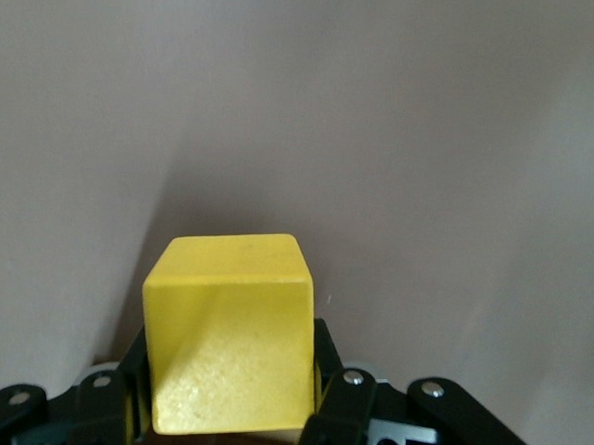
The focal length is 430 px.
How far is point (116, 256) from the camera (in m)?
0.378
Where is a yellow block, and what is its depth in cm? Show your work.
Pixel: (230, 334)
Edge pixels: (146, 336), (312, 331)
Apparent size = √((312 − 146)² + (336 − 331)²) = 166 px
Actual size ≈ 4.7 cm
Distance = focal length × actual size / apparent size = 430 × 4.7 / 166 = 12.2 cm
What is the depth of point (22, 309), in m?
0.373
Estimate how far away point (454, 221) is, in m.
0.432
